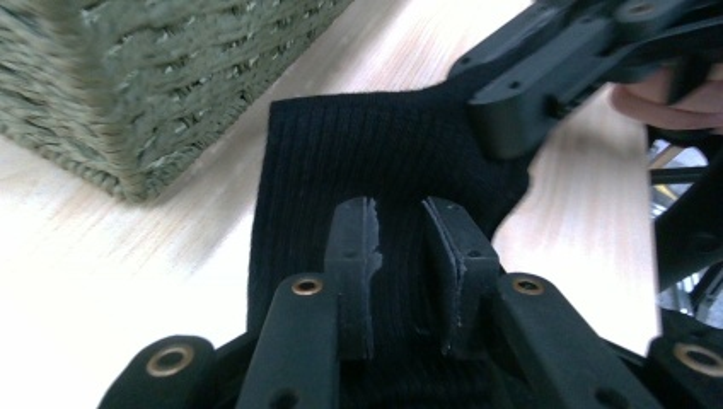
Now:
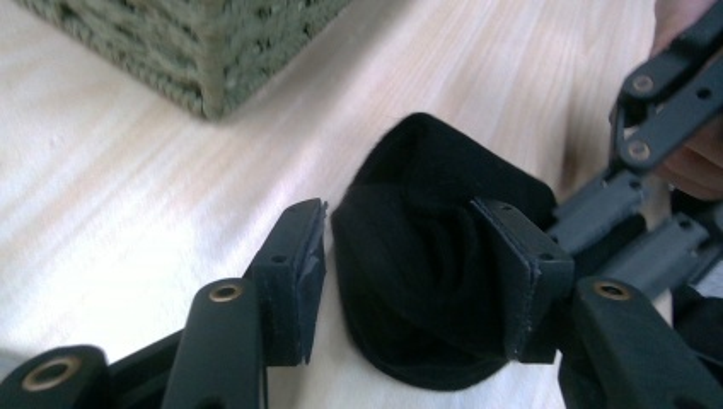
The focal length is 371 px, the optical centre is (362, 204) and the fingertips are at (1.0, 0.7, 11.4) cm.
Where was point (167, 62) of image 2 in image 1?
[79, 153]
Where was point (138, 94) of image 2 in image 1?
[60, 181]
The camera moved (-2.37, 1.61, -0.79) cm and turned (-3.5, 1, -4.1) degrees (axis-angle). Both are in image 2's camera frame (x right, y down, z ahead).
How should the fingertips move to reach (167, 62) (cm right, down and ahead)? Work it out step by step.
Same point in image 1: (79, 153)
Lens distortion: small
With the camera's turn undone = (79, 153) rotated by (3.5, -1, 4.1) degrees = (70, 108)
Shift in x = 70 - 167 = -97 px
Pixels from centre = 70 - 362 = -292 px
Depth = (focal length · move right - pixels from centre · move ahead) / shift = (371 · (-2.37) - (-292) · (-0.79)) / (-97) = (-879.27 - 230.68) / (-97) = -1109.95 / (-97) = 11.4 cm
Right of the camera = (x - centre x) · depth / focal length = (167 - 362) · 11.4 / 371 = -6.0 cm
Down from the camera = (y - centre y) · depth / focal length = (62 - 204) · 11.4 / 371 = -4.4 cm
From the fingertips = (right, down, depth) - fingertips = (-6.0, -4.4, 11.4) - (1.0, 0.7, 11.4) = (-7.0, -5.1, 0.0) cm
Would the fingertips close on that exact spot? no
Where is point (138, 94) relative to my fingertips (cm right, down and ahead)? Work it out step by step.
Same point in image 1: (60, 181)
Lens distortion: small
With the camera's turn undone = (60, 181) rotated by (3.5, -1, 4.1) degrees = (50, 135)
Shift in x = 50 - 138 = -88 px
Pixels from centre = 50 - 362 = -312 px
Depth = (focal length · move right - pixels from centre · move ahead) / shift = (371 · (-2.37) - (-312) · (-0.79)) / (-88) = (-879.27 - 246.48) / (-88) = -1125.75 / (-88) = 12.8 cm
Right of the camera = (x - centre x) · depth / focal length = (138 - 362) · 12.8 / 371 = -7.7 cm
Down from the camera = (y - centre y) · depth / focal length = (94 - 204) · 12.8 / 371 = -3.8 cm
From the fingertips = (right, down, depth) - fingertips = (-7.7, -3.8, 12.8) - (1.0, 0.7, 11.4) = (-8.7, -4.5, 1.4) cm
Would the fingertips close on that exact spot? no
